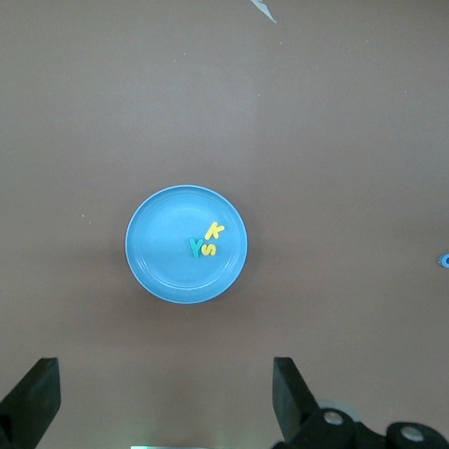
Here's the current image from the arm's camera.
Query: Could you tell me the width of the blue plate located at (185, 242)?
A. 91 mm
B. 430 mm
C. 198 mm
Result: C
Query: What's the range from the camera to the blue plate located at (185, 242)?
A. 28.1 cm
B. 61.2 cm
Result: B
